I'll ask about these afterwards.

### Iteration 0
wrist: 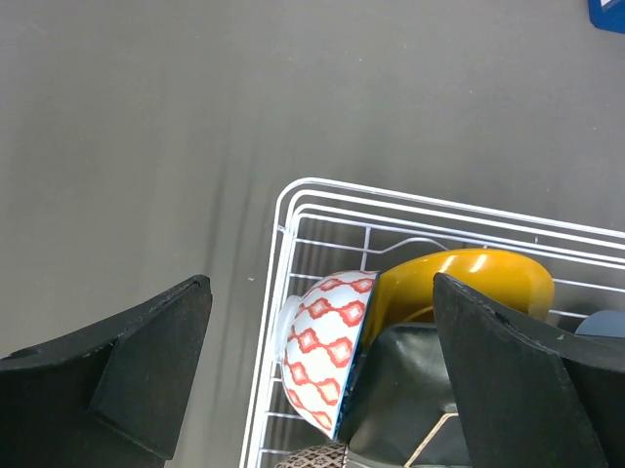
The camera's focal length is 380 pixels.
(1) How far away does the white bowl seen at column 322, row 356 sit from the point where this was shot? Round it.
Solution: about 22 cm
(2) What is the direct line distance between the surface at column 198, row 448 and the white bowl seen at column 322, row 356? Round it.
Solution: about 20 cm
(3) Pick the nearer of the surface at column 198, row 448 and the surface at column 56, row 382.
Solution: the surface at column 56, row 382

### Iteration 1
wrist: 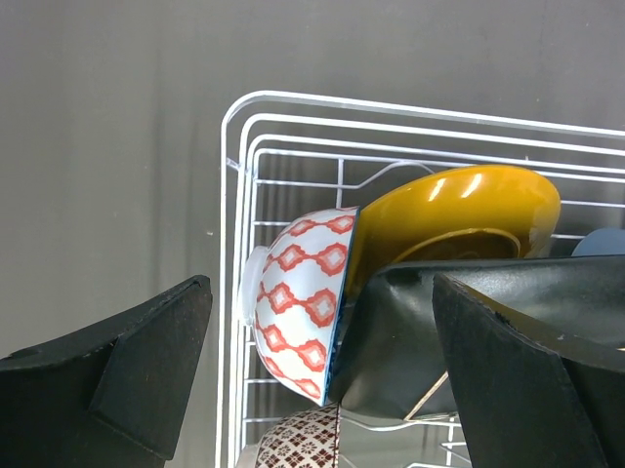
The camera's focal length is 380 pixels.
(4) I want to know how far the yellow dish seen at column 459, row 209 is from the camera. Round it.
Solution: about 20 cm
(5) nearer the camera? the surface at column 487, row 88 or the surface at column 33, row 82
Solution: the surface at column 33, row 82
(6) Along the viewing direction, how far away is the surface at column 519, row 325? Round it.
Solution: about 9 cm

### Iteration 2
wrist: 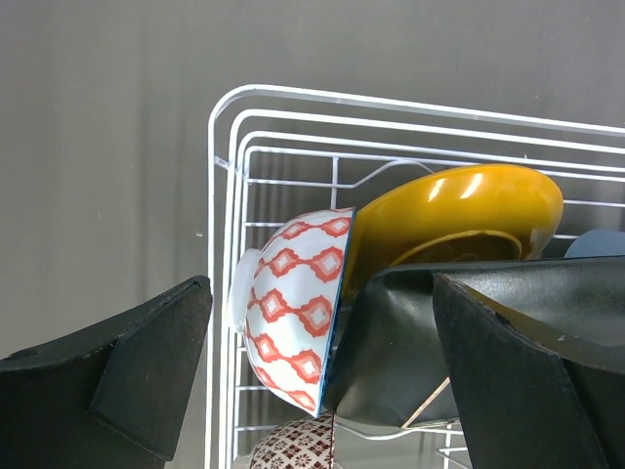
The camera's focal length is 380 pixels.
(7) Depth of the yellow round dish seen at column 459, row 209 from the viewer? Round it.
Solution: about 19 cm
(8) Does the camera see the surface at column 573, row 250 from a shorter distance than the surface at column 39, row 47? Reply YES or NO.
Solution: NO
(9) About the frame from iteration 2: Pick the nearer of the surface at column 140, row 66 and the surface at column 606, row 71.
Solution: the surface at column 140, row 66

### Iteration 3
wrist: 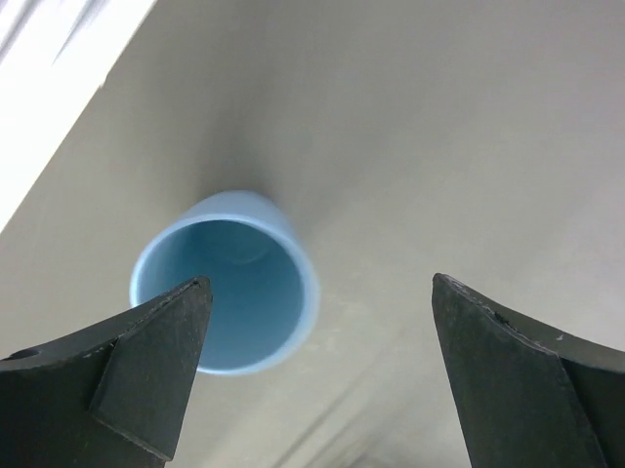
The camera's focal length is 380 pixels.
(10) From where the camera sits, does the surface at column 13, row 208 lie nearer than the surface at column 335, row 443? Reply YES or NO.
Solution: YES
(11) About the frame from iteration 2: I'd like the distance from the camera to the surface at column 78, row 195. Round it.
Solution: about 26 cm

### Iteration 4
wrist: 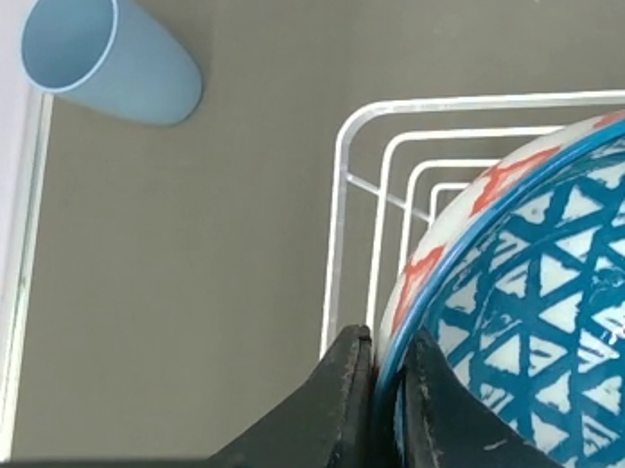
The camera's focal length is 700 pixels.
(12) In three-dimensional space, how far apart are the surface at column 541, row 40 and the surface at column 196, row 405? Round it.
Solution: about 32 cm
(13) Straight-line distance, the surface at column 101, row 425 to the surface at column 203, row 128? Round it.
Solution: about 23 cm

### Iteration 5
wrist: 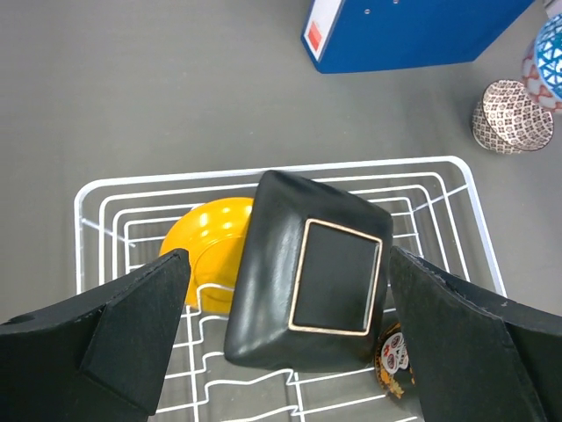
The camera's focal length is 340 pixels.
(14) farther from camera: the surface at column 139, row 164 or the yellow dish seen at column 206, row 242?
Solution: the surface at column 139, row 164
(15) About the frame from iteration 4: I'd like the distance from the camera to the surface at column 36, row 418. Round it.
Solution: about 54 cm
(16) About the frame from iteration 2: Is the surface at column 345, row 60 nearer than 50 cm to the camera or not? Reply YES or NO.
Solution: YES
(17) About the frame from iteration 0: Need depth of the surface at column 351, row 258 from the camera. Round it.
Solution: about 35 cm
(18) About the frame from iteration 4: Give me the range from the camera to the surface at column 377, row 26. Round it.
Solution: about 47 cm
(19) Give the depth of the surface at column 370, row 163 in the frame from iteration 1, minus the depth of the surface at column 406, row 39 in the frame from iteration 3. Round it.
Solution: 6 cm
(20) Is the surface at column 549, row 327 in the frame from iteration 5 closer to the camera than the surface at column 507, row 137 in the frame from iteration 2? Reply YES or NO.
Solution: YES
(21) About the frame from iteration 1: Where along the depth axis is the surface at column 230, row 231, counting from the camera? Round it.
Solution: about 29 cm
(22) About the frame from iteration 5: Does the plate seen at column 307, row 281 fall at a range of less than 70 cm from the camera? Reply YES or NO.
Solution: YES
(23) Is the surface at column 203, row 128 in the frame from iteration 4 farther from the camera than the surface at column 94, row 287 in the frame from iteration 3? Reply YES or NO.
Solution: YES
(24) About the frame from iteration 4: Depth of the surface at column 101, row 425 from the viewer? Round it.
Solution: about 52 cm
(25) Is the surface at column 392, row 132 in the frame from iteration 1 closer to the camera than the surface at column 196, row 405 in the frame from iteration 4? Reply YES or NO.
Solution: YES
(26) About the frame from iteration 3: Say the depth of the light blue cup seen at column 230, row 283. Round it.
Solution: about 25 cm
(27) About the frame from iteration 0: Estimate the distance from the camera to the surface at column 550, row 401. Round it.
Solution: about 7 cm
